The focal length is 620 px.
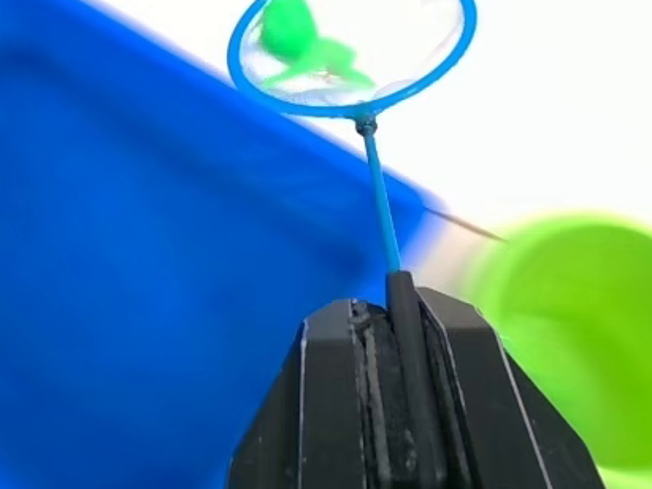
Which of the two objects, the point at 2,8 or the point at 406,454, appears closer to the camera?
the point at 406,454

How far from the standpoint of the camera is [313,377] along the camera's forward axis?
0.066 meters

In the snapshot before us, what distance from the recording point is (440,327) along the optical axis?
0.244ft

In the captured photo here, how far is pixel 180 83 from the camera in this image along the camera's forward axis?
0.306m

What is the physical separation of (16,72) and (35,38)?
2.3cm

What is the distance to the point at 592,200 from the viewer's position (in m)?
0.341

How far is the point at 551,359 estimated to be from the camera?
280 millimetres

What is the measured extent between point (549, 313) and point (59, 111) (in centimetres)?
27.7

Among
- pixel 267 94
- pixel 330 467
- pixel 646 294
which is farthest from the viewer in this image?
pixel 646 294

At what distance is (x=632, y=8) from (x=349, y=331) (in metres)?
0.454

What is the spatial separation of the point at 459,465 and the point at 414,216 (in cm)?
21.1

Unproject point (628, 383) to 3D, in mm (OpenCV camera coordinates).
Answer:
(135, 62, 268)

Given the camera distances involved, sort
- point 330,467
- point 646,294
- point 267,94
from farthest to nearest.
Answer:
point 646,294, point 267,94, point 330,467

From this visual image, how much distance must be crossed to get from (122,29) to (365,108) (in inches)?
6.77

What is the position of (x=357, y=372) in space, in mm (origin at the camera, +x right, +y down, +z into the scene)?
(3, 14, 68)

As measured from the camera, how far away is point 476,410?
0.062m

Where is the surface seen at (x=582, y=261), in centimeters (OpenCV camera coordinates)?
(11.2, 0.7, 26.5)

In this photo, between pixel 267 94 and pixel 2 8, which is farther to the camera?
pixel 2 8

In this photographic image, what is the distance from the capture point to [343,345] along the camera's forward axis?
0.071 m

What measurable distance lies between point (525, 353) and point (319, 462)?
0.797 feet

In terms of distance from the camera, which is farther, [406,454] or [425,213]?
[425,213]

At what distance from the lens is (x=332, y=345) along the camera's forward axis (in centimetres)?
7.1

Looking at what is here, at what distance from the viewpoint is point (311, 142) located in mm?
282
